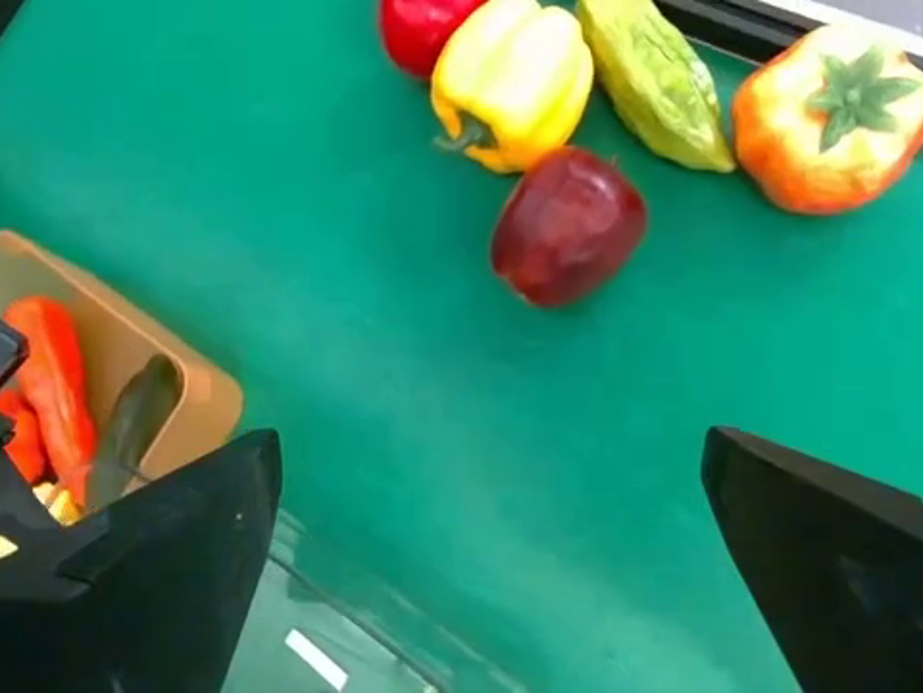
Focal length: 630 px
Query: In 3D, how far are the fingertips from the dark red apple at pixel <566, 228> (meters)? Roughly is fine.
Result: 0.20m, roughly.
